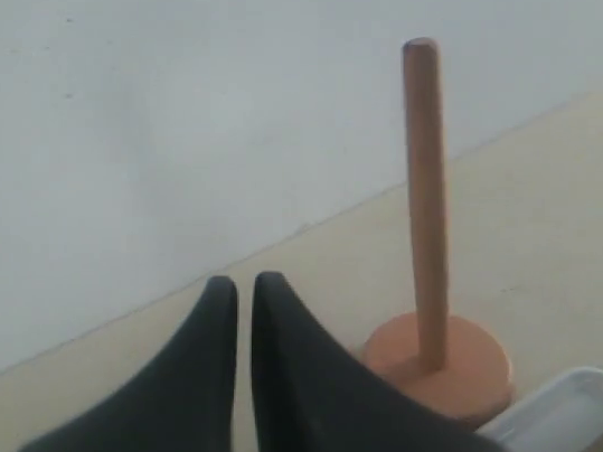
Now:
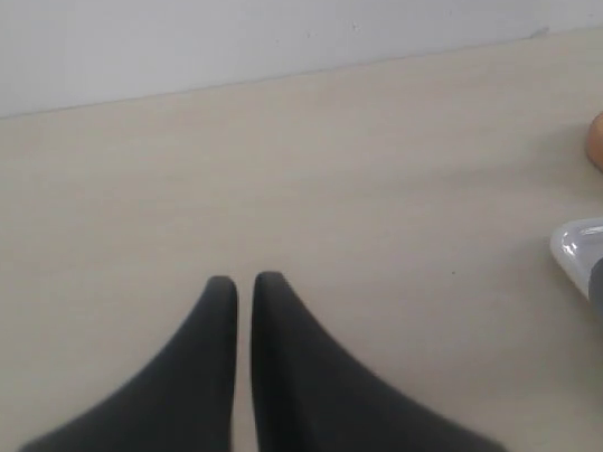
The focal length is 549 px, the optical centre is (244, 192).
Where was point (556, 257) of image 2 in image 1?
out of view
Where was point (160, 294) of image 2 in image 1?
out of view
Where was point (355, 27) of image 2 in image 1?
[143, 275]
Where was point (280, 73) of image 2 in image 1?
[81, 335]
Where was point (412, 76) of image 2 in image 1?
hidden
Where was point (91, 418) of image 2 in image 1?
on the gripper
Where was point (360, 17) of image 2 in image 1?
[145, 266]
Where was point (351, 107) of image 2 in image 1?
hidden
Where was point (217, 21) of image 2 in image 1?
out of view
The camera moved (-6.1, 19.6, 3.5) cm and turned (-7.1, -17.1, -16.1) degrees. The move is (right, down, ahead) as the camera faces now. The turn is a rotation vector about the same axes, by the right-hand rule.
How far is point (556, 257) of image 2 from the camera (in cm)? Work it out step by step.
In image 1: out of view, so can't triangulate
Depth ≈ 36.8 cm
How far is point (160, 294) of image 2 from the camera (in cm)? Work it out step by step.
In image 1: out of view, so can't triangulate
Depth ≈ 39.4 cm
